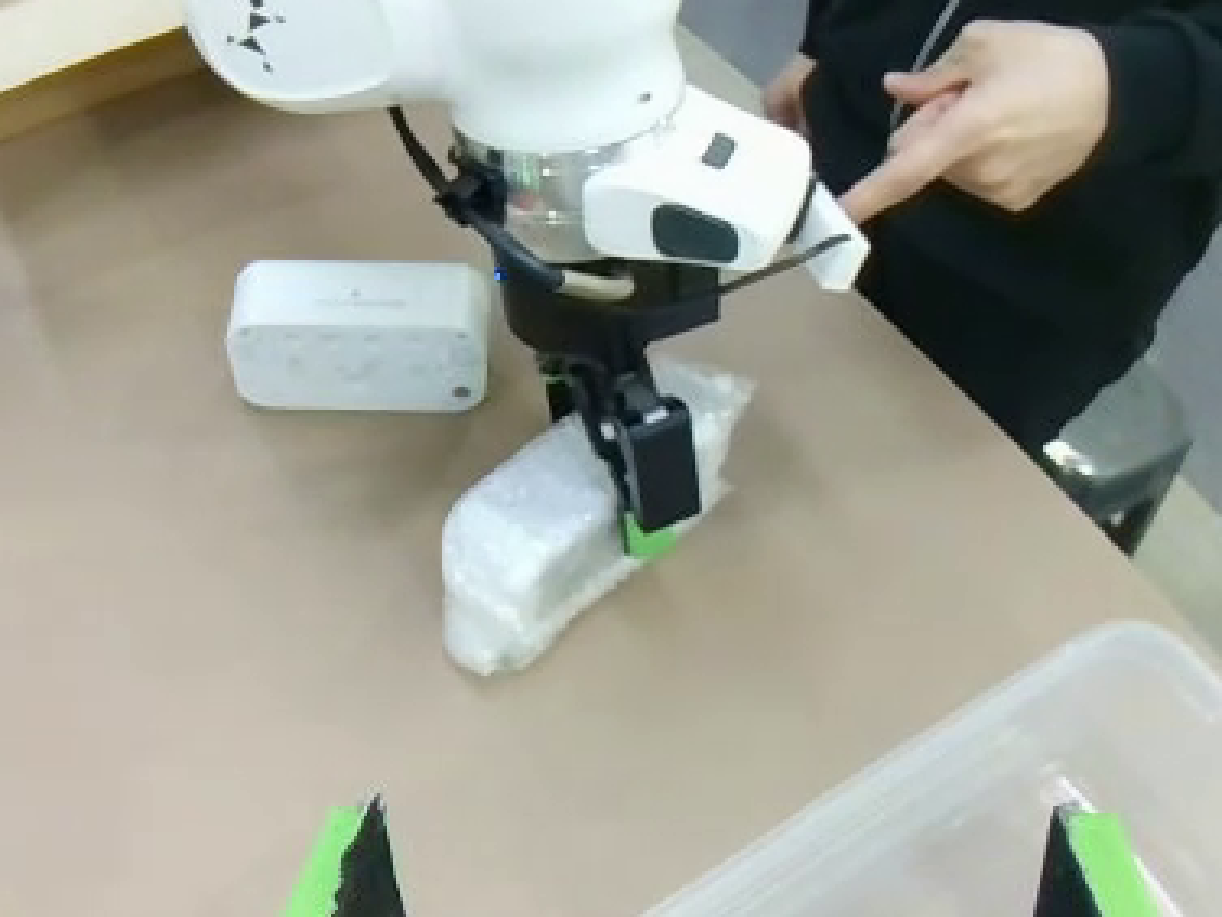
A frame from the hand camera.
Does a 16 centimetres opening suffice to grasp the unwrapped clock near (362,333) across its width? Yes.
The wrapped clock near (557,541) is how far from the camera? 50 centimetres.
What would a ruler say the unwrapped clock near (362,333) is, lengthwise? 14 centimetres.
